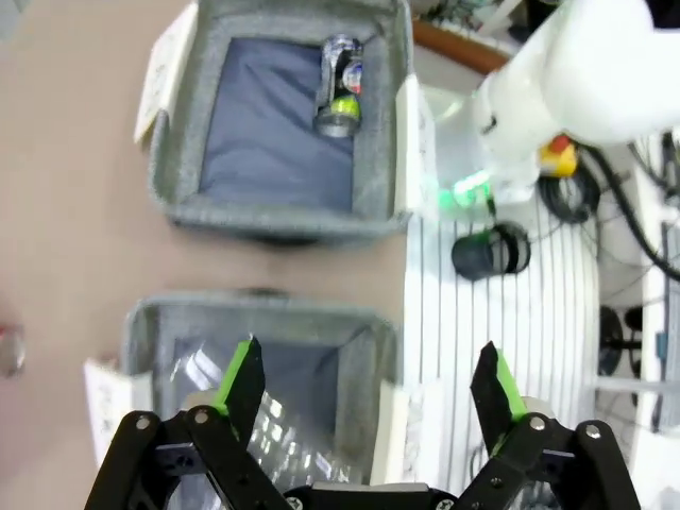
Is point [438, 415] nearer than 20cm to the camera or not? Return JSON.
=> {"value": false}
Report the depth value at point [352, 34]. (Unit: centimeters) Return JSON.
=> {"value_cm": 41.5}
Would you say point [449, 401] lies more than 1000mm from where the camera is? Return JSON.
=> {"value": false}
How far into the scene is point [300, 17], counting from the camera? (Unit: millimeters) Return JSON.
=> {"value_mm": 398}
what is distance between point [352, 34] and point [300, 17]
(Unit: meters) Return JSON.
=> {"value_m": 0.067}
